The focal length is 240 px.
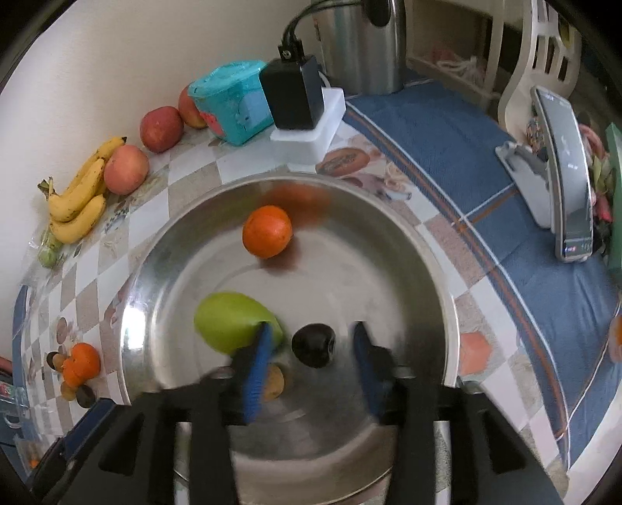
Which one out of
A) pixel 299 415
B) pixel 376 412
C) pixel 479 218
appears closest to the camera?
pixel 376 412

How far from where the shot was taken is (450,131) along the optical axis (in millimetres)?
206

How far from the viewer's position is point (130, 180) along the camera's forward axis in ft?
0.77

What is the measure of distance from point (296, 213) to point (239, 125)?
0.14 metres

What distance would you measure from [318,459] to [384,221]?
15.6 cm

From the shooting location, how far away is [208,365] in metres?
0.15

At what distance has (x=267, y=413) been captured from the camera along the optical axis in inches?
5.26

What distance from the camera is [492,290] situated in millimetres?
136

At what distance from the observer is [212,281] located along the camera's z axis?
0.18 m

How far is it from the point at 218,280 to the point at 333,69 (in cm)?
31.3

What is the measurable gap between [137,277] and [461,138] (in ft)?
1.14

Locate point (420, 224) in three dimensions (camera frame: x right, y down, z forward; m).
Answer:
(0.085, -0.033, 0.167)

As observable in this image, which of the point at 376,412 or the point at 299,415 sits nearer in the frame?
the point at 376,412

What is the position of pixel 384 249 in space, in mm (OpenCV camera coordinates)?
(48, -12, 147)

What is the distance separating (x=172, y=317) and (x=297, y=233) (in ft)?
0.40

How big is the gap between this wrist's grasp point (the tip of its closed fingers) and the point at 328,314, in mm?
28

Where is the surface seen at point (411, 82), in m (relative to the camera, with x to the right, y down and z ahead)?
(0.159, -0.287, 0.262)

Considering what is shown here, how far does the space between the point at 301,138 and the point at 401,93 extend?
0.20 m

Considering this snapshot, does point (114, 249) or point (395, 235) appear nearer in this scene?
point (395, 235)

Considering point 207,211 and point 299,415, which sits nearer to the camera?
point 299,415

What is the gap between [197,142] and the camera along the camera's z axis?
270 millimetres

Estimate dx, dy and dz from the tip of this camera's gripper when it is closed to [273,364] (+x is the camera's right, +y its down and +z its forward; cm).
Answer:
(-2.3, 2.3, 0.7)

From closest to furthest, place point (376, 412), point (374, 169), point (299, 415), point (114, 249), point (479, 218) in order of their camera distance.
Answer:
point (376, 412) → point (299, 415) → point (479, 218) → point (374, 169) → point (114, 249)

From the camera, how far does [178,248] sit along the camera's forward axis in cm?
17.5

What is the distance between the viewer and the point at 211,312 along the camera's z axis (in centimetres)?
12.6

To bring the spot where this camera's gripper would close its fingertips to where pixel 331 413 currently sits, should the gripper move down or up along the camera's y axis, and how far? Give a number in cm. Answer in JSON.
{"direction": "down", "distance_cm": 5.4}

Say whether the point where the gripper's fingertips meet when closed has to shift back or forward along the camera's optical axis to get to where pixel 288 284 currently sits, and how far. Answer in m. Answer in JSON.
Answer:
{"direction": "forward", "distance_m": 0.037}
